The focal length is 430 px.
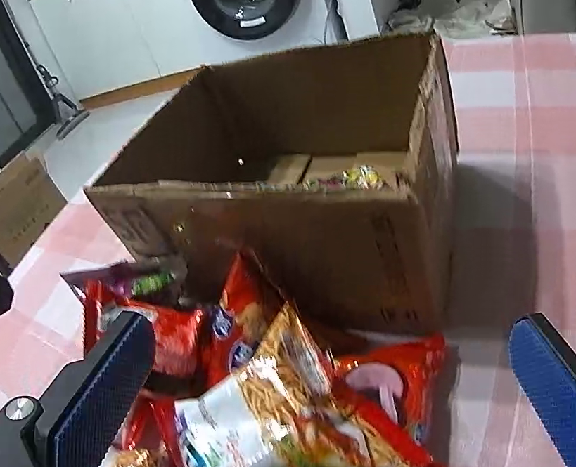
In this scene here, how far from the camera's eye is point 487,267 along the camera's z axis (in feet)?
0.913

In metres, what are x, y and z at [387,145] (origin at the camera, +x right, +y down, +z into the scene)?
(0.091, -0.080, 0.384)

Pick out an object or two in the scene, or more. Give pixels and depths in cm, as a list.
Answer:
- box (312, 162): 42.1 cm

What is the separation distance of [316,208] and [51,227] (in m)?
0.499

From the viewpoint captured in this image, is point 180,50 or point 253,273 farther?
point 180,50

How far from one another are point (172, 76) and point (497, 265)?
8.584ft

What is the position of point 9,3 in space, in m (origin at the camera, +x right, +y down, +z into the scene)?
(-2.048, -1.554, 2.283)

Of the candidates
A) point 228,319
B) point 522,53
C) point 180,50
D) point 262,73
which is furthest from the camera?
point 180,50

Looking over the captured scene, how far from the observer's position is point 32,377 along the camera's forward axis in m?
0.358

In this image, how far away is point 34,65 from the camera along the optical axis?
2632mm

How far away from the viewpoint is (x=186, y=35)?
2.258 meters

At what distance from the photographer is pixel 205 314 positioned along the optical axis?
259 millimetres

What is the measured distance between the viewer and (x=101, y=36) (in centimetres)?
247.0

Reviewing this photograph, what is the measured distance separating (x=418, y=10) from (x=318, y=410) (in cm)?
230.3

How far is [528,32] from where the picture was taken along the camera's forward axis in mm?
1139

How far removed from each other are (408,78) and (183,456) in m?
0.307

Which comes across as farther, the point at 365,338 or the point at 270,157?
the point at 270,157

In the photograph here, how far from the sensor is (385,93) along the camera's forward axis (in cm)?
34.1
